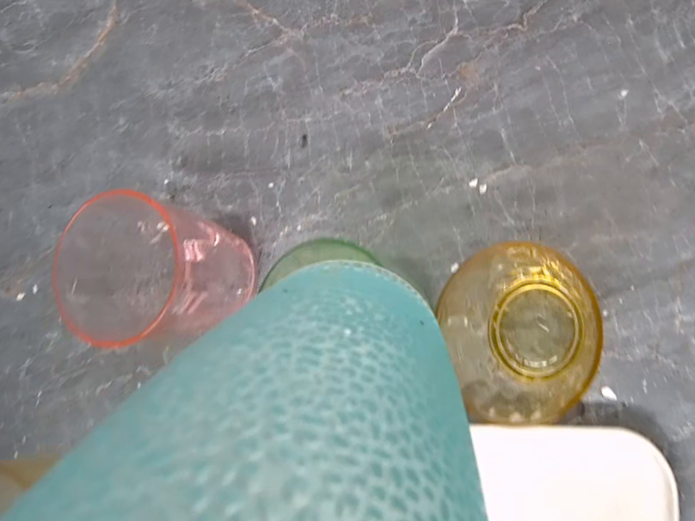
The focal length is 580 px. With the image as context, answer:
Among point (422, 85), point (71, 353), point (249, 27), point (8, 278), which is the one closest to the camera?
point (422, 85)

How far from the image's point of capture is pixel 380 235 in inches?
15.78

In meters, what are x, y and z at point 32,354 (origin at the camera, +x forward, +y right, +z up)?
(0.519, -0.225, -0.066)

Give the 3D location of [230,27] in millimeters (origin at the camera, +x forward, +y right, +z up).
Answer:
(466, -79, 161)

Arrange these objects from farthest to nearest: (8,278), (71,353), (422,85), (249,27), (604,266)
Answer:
1. (8,278)
2. (71,353)
3. (249,27)
4. (422,85)
5. (604,266)

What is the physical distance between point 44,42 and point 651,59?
0.470 meters

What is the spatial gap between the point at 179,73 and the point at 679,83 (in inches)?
14.22

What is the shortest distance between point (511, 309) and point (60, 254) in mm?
264

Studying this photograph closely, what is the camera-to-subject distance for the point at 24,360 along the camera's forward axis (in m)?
0.522

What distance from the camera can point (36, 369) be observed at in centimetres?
51.6

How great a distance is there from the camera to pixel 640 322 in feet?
1.050

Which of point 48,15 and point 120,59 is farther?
point 48,15

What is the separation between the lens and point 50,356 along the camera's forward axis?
51.1 cm

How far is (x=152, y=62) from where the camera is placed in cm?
49.3

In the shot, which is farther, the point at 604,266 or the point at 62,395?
the point at 62,395

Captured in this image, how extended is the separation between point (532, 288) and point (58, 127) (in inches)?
15.39

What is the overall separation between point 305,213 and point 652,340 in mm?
247

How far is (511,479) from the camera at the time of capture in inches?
13.58

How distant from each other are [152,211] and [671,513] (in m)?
0.337

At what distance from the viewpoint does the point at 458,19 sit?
1.270 feet

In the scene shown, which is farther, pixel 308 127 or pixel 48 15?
pixel 48 15

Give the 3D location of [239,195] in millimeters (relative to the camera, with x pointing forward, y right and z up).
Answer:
(451, -70, 44)

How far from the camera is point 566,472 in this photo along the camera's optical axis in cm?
33.0
